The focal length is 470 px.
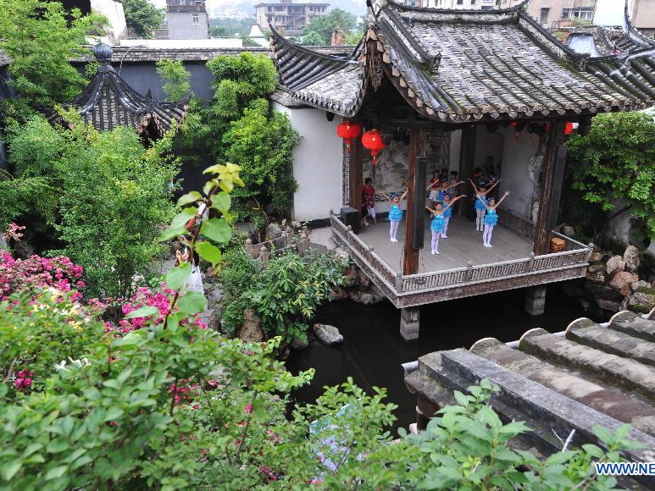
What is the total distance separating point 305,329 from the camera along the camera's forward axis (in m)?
8.20

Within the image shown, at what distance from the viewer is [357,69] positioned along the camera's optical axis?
33.2 ft

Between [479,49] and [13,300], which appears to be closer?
[13,300]

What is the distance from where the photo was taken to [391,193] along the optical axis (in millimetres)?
11917

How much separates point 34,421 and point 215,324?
6.76 metres

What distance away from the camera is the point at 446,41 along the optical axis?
8347 mm

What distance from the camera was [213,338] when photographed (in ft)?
6.12

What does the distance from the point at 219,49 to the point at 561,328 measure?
10.8 metres

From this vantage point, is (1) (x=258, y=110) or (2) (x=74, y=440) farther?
(1) (x=258, y=110)

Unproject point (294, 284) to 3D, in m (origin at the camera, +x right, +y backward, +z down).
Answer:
(-0.55, -7.91, 0.64)

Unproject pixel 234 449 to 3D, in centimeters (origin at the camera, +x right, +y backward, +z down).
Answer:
(-39, -202, 87)

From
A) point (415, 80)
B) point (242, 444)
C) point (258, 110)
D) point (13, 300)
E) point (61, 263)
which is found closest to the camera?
point (242, 444)

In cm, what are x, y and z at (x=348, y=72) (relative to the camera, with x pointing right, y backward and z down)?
(47, -1021, -376)

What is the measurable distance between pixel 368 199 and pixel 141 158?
5.42 metres

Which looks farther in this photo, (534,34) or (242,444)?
(534,34)

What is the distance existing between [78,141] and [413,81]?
474cm

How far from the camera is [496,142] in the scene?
11.7m

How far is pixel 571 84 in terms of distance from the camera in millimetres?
7570

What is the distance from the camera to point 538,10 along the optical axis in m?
32.9

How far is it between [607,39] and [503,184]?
6857 mm

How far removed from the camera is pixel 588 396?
2105 mm

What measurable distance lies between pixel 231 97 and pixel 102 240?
6461 millimetres

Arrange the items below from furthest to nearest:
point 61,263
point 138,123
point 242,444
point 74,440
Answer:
point 138,123 → point 61,263 → point 242,444 → point 74,440
